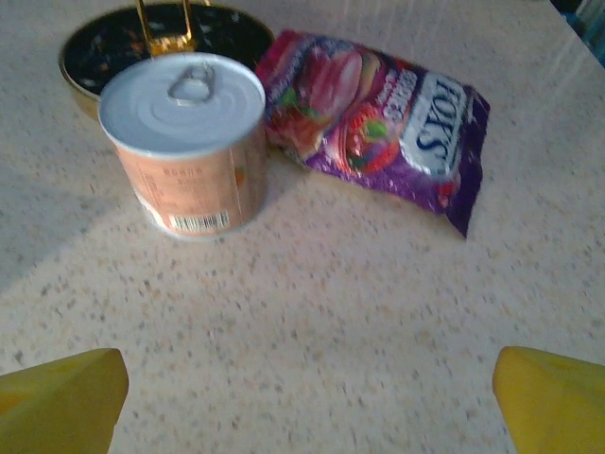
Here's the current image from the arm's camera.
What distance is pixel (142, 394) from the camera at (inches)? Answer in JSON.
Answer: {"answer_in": 6}
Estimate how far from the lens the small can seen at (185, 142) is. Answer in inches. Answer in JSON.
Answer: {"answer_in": 6}
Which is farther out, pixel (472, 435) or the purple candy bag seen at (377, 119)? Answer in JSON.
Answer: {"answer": "purple candy bag seen at (377, 119)"}
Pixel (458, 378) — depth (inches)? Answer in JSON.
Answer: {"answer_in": 6}
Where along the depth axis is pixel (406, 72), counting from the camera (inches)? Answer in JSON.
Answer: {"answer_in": 9}
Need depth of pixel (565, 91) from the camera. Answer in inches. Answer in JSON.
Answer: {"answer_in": 12}
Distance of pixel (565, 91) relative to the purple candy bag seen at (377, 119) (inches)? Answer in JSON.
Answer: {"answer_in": 8}
